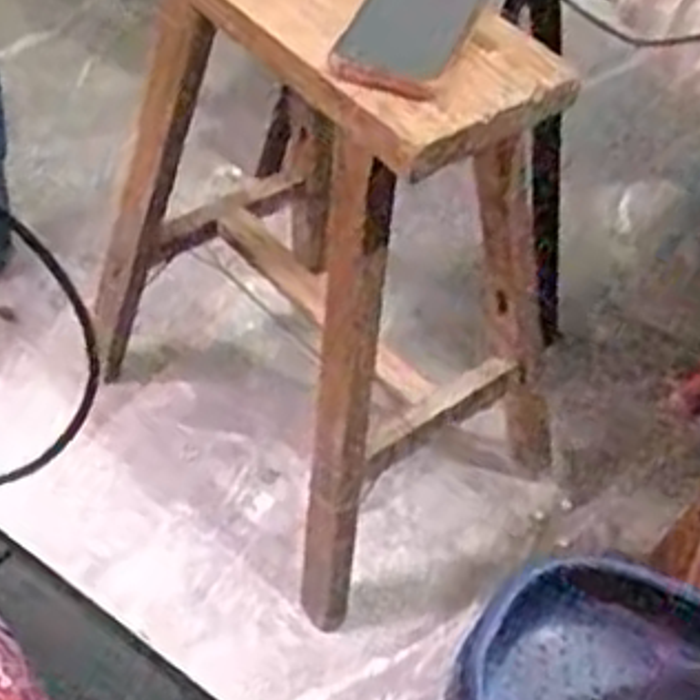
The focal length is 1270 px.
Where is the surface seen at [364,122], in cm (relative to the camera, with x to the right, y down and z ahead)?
(1.0, -15.8, 88.2)

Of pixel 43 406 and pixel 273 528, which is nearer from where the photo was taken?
pixel 273 528

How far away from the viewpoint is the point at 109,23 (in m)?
1.819

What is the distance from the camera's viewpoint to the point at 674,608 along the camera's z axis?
0.397 m

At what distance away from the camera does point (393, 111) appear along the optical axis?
0.875 m

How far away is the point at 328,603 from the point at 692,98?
1.805 feet

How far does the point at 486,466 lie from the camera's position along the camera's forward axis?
4.202 feet

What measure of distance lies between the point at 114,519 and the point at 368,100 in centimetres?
55.4

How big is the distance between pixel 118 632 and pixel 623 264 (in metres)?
1.084

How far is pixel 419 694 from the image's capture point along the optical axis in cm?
104.6

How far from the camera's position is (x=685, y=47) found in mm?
1065

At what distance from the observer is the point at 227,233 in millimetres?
1308

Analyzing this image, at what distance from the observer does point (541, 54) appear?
930 mm

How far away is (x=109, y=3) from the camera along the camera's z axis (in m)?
1.835

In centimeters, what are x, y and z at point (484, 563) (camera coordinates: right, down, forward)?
(13.0, 20.8, 124.3)

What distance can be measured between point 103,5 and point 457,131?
3.708 ft

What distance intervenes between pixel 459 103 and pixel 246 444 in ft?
1.779

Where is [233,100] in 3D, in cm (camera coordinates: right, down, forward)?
(-15.5, -33.2, 168.7)

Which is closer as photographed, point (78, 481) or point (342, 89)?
point (342, 89)

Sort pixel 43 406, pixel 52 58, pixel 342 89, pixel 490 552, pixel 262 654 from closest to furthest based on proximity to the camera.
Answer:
pixel 342 89
pixel 262 654
pixel 490 552
pixel 43 406
pixel 52 58

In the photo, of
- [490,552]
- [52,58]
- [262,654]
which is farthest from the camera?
[52,58]

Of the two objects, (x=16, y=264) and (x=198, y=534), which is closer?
(x=198, y=534)

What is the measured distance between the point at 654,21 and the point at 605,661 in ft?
2.606
